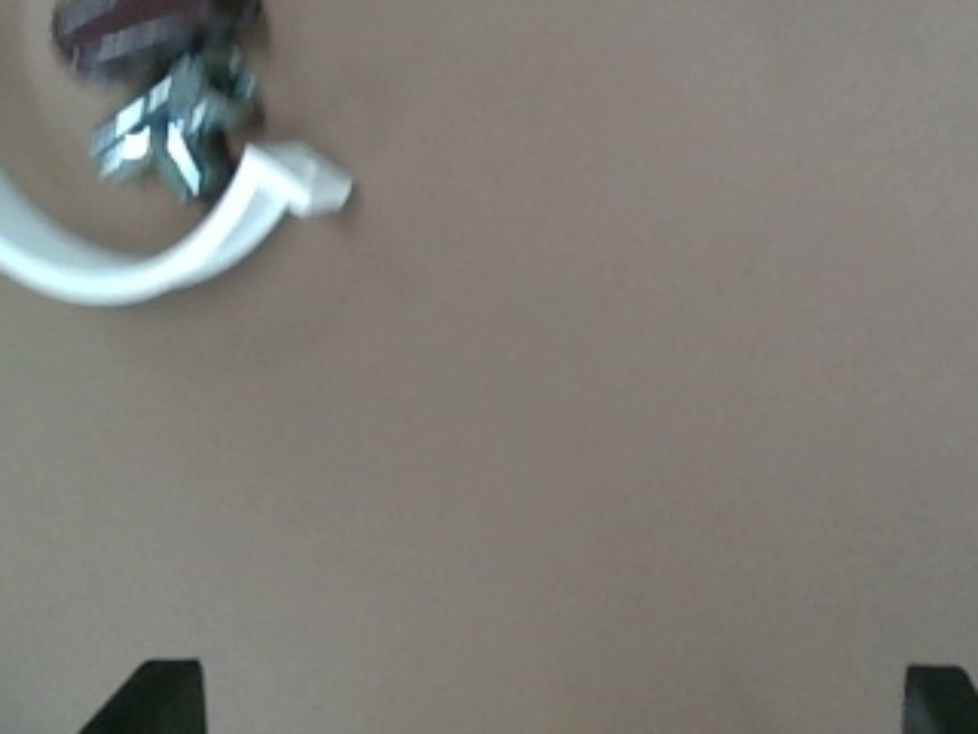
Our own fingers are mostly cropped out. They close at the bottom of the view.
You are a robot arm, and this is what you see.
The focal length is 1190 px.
Tool tip up/down in camera frame to the curved white handle: Up
end effector to the curved white handle axial: 20 centimeters
left or right from the fingertips to the curved white handle: Left
